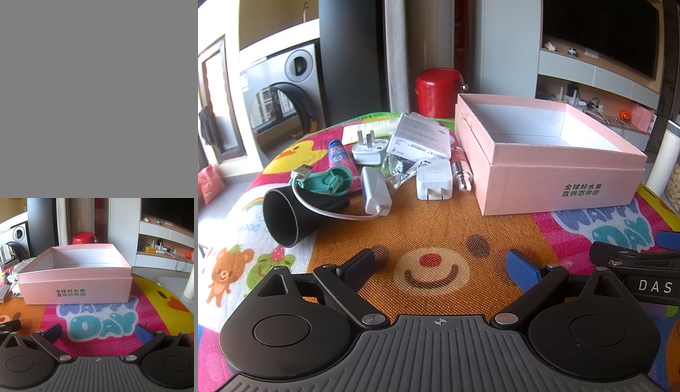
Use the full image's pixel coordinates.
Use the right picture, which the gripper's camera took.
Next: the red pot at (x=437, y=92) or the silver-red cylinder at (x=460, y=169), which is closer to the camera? The silver-red cylinder, it seems.
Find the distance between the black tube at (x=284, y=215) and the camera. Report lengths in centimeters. The depth is 15.6 centimeters.
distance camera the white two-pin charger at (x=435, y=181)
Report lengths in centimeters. About 20.2 centimeters from the camera.
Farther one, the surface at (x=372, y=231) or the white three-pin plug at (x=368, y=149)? The white three-pin plug at (x=368, y=149) is deeper.
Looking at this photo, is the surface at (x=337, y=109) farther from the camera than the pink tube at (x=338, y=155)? yes
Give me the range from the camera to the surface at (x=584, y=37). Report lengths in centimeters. About 121.3 centimeters.
